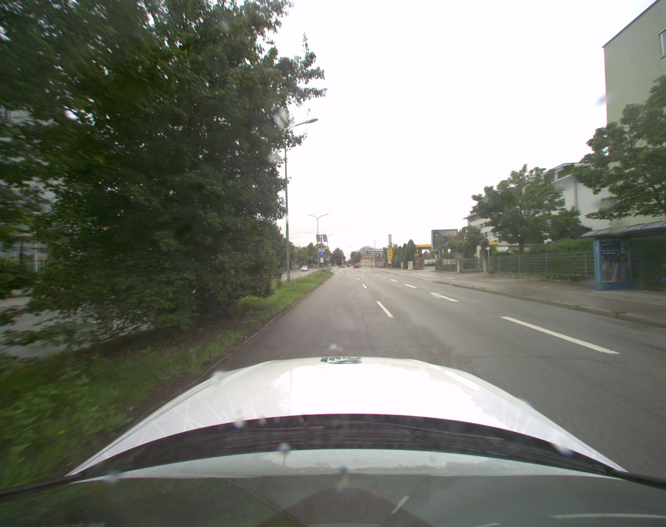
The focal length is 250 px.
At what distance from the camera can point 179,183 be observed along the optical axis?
12.1 feet

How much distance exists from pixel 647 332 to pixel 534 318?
1.97 meters

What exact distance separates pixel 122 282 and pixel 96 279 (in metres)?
0.44

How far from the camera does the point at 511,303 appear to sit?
9729mm

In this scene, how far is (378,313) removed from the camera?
301 inches

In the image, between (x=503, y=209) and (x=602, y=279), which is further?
(x=503, y=209)

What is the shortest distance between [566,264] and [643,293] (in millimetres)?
5485

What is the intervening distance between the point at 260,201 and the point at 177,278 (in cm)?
231

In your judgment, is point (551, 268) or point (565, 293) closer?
point (565, 293)

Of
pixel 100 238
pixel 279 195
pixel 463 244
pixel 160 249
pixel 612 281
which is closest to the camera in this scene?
pixel 100 238

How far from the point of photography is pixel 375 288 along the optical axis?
16443mm

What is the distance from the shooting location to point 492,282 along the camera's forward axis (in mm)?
17495

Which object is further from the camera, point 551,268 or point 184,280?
point 551,268

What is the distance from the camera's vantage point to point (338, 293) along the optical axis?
43.5 feet

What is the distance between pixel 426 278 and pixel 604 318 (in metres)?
19.3

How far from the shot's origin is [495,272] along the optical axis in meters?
21.2

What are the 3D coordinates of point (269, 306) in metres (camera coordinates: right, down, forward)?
(-2.01, 1.30, 7.35)

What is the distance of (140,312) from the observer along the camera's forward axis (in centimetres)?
369

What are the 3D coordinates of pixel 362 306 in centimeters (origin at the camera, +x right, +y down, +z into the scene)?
(91, 159, 898)

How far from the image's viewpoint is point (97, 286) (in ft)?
13.8

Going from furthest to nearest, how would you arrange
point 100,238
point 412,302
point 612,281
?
point 612,281 > point 412,302 > point 100,238

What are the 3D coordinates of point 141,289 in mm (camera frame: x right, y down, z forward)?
(-3124, 428, 3961)

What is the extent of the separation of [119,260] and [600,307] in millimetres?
12331
